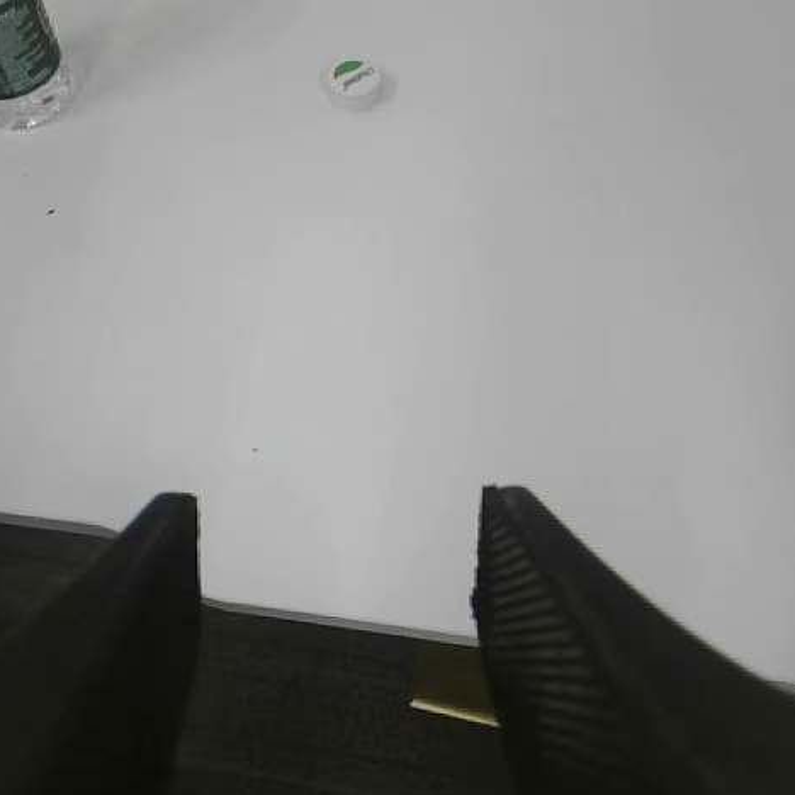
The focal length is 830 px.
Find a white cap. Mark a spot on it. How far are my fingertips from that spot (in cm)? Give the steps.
Where the fingertips would meet: at (341, 551), depth: about 12.1 cm
White cap: at (350, 84), depth: about 48.7 cm
Ahead = object depth - fingertip depth = 48.7 - 12.1 = 36.6 cm
Right of the fingertips: about 0.2 cm
Down from the fingertips: about -19.6 cm
Total distance = sqrt(ahead^2 + right^2 + down^2) = sqrt(36.6^2 + 0.2^2 + (-19.6)^2) = 41.5 cm
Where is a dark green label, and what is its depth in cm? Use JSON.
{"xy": [2, 51], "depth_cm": 43.3}
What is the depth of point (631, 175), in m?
0.462
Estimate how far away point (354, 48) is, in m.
0.512
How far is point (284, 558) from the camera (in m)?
0.359
